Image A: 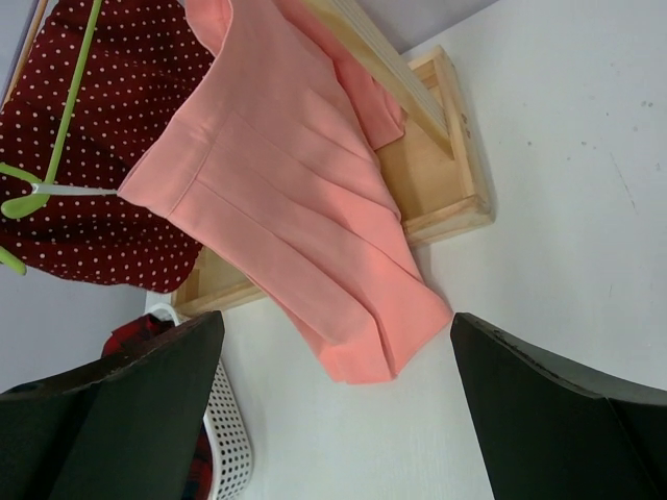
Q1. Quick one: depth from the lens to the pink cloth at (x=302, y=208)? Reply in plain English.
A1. 0.410 m from the camera.

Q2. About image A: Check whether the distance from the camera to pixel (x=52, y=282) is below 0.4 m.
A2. nope

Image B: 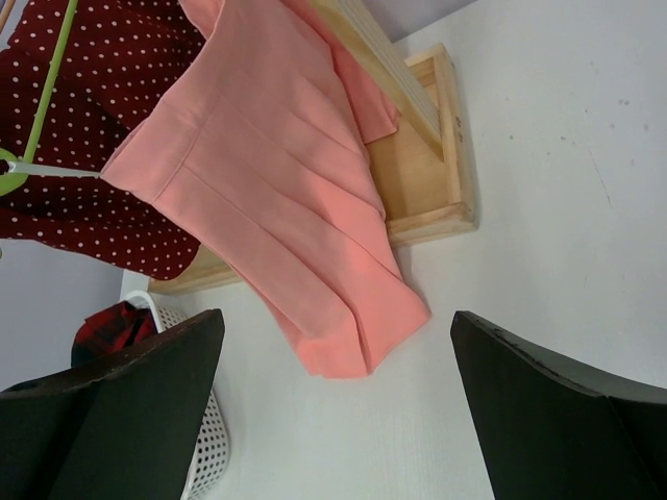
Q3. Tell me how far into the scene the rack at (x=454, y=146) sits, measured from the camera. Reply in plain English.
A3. I'd estimate 0.456 m.

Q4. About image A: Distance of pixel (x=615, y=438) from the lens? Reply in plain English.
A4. Depth: 0.067 m.

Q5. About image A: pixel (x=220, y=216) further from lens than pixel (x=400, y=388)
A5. nope

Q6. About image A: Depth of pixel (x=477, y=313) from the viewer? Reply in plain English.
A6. Somewhere near 0.450 m.

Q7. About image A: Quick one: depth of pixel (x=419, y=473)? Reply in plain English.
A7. Roughly 0.445 m from the viewpoint.

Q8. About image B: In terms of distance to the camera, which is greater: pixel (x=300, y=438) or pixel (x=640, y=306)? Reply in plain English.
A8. Farther: pixel (x=300, y=438)

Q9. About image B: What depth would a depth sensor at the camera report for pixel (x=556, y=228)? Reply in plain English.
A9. Somewhere near 0.425 m.

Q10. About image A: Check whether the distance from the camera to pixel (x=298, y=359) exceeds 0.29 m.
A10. yep

